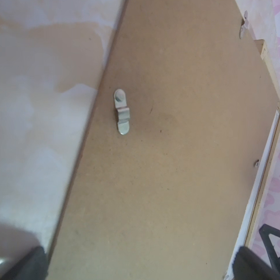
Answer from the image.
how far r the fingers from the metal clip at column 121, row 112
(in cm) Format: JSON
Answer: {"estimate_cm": 7.2}
